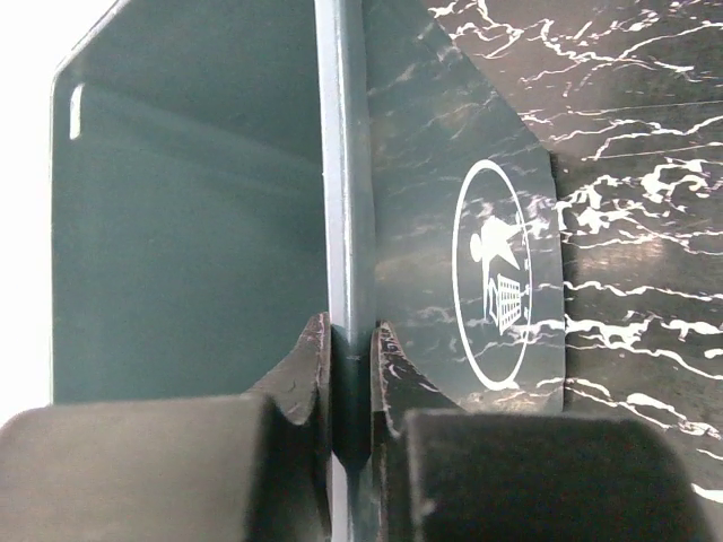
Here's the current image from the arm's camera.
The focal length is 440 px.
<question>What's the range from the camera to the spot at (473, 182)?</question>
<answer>About 24.9 centimeters.</answer>
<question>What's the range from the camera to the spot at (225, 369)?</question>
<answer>About 40.5 centimeters.</answer>
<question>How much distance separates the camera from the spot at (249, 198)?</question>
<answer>About 41.2 centimeters.</answer>
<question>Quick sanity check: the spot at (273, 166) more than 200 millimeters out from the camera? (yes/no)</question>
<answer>Yes.</answer>
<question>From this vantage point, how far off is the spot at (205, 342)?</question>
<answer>About 39.7 centimeters.</answer>
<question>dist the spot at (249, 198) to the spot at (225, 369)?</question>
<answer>About 16.1 centimeters.</answer>
